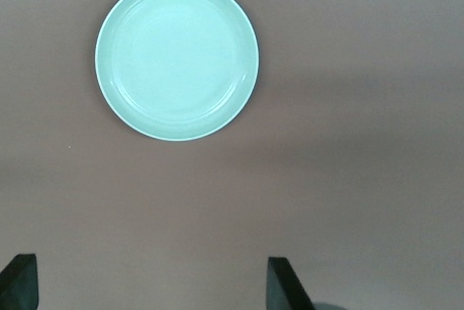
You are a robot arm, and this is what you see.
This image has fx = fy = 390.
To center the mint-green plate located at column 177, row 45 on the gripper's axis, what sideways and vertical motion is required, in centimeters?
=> Move 0.9 cm to the right and 11.8 cm up.
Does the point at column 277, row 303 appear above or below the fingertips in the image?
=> The point at column 277, row 303 appears below the fingertips in the image.
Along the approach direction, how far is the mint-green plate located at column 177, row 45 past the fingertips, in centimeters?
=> 34.0 cm more.
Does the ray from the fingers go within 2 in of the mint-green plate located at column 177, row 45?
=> no
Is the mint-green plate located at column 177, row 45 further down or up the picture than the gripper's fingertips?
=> The mint-green plate located at column 177, row 45 is further up in the picture.
